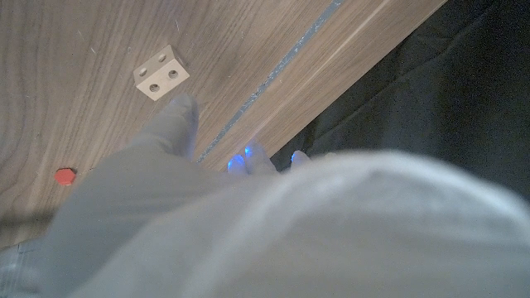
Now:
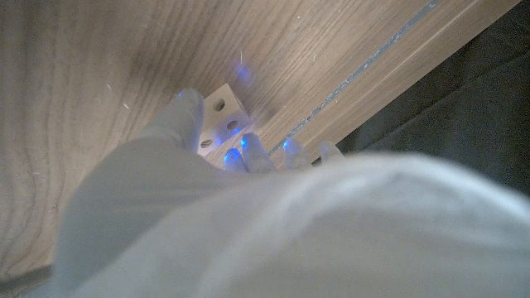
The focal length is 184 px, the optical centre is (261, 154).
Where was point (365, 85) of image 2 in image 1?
[305, 70]
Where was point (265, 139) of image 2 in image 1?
[219, 107]
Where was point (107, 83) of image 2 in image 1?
[78, 29]
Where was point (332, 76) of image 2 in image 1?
[266, 55]
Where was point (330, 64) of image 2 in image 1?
[260, 43]
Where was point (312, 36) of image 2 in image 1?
[234, 16]
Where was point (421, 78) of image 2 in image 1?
[365, 72]
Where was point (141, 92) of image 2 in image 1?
[103, 41]
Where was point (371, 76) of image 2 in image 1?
[307, 61]
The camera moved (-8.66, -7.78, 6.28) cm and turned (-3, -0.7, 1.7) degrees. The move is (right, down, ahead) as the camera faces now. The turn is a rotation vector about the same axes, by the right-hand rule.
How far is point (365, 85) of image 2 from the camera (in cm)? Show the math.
In image 1: (305, 70)
Lens distortion: small, but non-square pixels can throw off triangulation
Depth by eye ≈ 31.5 cm
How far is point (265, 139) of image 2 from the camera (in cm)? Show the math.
In image 1: (219, 107)
Lens distortion: small
Without the rotation = (219, 107) rotated by (3, 0.7, -1.7) degrees = (219, 98)
Disparity in x = 219 - 265 = -46 px
Pixels from centre = 219 - 261 = -42 px
Depth = (focal length × move right - pixels from centre × move ahead) / disparity = (184 × (-8.66) - (-42) × 6.28) / (-46) = (-1593.44 - (-263.76)) / (-46) = -1329.68 / (-46) = 28.9 cm
